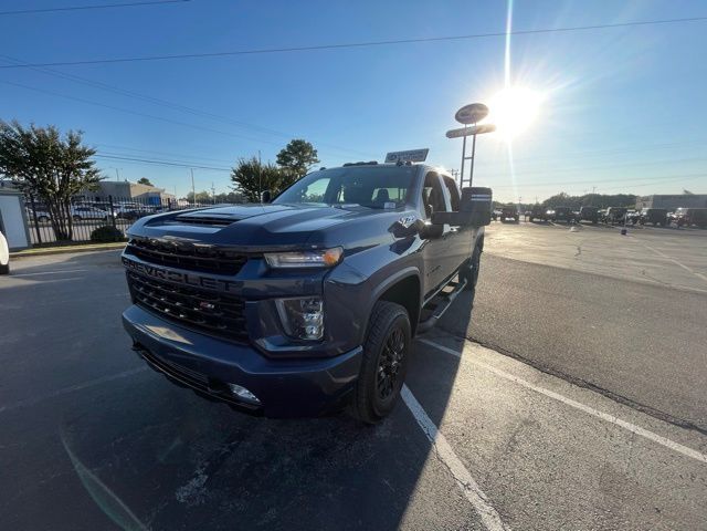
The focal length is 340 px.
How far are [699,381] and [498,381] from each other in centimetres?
200

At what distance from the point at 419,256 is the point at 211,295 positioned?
1661mm

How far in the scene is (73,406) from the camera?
277 centimetres

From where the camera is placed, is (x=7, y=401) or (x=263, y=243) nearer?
(x=263, y=243)

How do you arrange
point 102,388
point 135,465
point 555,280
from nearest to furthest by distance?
point 135,465 → point 102,388 → point 555,280

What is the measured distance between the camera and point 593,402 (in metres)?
2.97

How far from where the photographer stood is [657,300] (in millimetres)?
6363

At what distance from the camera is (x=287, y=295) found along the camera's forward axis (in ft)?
5.78

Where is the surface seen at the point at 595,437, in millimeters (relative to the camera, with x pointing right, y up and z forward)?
(1803, -1277, 2502)

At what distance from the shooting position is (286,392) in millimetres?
1769

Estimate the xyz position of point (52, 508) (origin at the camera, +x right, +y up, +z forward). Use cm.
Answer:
(-164, -132, 184)

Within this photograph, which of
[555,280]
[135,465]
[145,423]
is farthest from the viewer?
[555,280]

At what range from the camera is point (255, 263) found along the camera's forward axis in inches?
70.2

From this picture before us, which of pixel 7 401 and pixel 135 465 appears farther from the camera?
pixel 7 401

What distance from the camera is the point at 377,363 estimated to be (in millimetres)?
2250

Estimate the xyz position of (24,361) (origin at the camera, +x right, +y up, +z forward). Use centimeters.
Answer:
(-343, -100, 351)

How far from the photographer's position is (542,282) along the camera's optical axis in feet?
25.0

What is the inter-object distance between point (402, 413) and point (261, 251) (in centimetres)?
185

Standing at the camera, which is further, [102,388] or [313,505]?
[102,388]

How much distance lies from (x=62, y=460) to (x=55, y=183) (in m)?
15.1

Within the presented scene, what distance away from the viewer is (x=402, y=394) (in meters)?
3.03

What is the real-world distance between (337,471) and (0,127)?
16.8m

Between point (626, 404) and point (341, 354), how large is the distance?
9.05 ft
